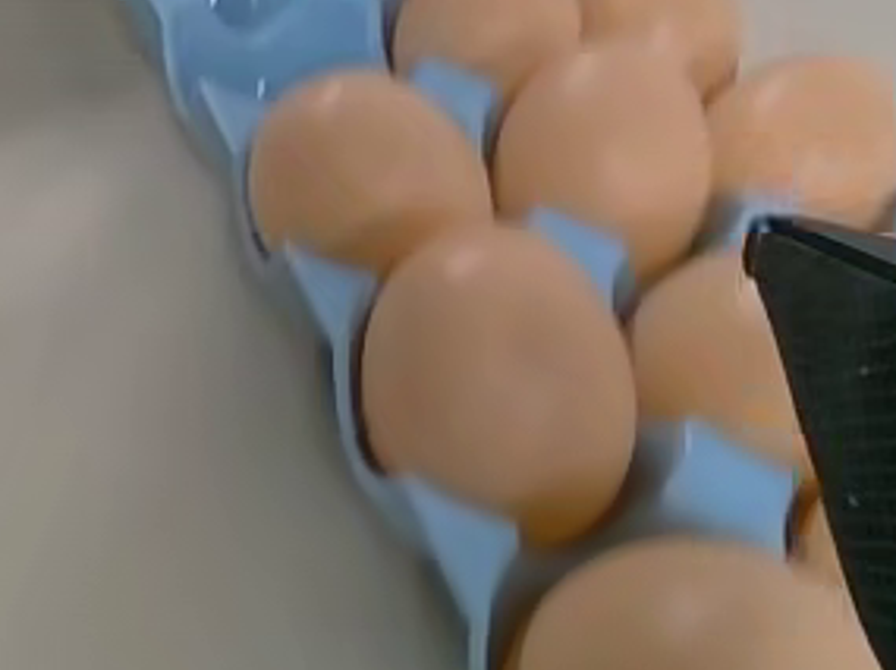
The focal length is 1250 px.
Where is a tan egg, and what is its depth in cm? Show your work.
Pixel: (363, 168)
Edge pixels: (255, 224), (453, 121)
Size in pixels = sqrt((453 - 255)^2 + (224 - 121)^2) = 223 px
Physical size: about 4.1 cm
Depth = focal length * physical size / size in pixels = 1250 * 4.1 / 223 = 23.0 cm
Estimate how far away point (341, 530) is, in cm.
20.0
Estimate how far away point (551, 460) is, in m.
0.186
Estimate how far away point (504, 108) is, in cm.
26.2
